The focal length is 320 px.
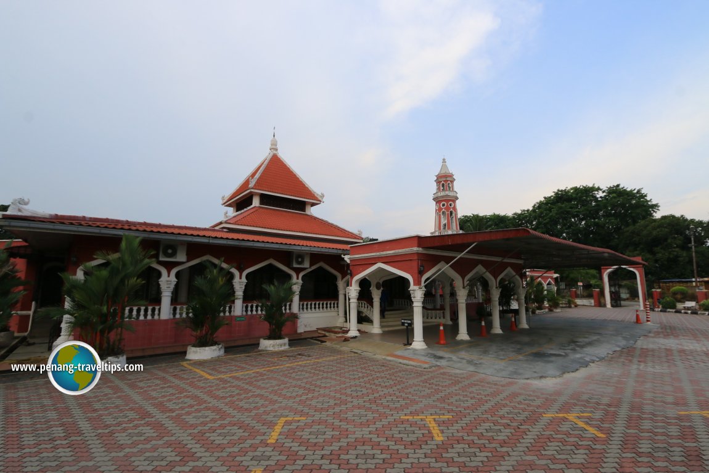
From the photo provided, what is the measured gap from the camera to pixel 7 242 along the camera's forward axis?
15867mm

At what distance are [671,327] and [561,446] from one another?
18.7 m

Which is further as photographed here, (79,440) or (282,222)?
(282,222)

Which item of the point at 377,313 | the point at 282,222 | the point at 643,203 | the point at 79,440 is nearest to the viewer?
the point at 79,440

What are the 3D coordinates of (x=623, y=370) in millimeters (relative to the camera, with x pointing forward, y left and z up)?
(8602, -7205, -3599)

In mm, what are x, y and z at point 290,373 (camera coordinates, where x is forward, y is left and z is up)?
(8414, 1687, -3585)

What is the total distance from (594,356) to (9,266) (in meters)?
18.2

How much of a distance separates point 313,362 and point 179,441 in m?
5.18

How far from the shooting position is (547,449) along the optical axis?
432 centimetres

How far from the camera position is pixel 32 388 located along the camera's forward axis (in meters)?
7.15

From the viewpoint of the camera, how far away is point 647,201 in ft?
150

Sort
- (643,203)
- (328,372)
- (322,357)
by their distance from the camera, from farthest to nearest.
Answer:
(643,203) → (322,357) → (328,372)

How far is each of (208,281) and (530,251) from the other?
1317 centimetres

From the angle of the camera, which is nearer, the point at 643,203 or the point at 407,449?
the point at 407,449

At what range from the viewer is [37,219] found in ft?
28.5

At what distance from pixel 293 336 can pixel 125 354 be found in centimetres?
611

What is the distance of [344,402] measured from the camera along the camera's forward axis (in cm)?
622

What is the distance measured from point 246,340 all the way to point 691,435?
12360 mm

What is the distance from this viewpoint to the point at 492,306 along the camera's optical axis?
14.6m

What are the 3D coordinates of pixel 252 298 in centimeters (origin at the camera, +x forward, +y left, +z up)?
(1431, 455, -275)

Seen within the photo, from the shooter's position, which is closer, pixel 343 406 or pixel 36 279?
pixel 343 406

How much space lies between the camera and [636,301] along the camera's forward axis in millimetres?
38719

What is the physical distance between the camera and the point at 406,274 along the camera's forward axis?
11789 millimetres
